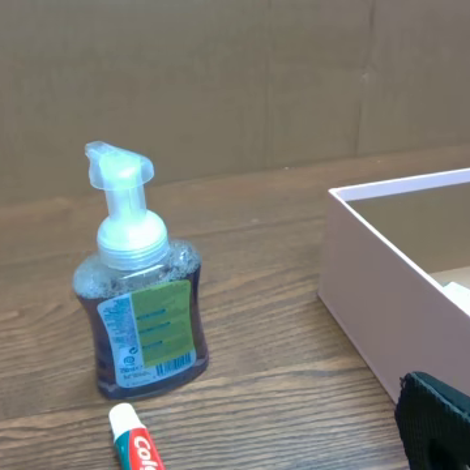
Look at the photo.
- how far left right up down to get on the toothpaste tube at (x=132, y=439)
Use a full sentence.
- Getting the TCP in line with the toothpaste tube at (x=132, y=439) takes 0.035m to the left and 0.143m down.
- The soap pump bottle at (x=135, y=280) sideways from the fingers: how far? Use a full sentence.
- The side offset from the fingertips to the soap pump bottle at (x=135, y=280) works out to 0.034m to the left.
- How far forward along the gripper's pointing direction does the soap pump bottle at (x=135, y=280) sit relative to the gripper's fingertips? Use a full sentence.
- Along the tool axis, the soap pump bottle at (x=135, y=280) sits beyond the tool tip by 0.144m.
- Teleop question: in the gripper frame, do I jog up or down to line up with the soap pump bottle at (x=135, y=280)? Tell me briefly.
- Move down.
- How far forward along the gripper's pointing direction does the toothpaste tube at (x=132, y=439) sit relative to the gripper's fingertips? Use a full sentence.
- In the pointing direction, the distance still to close between the jaws and the toothpaste tube at (x=132, y=439) is 0.099m.
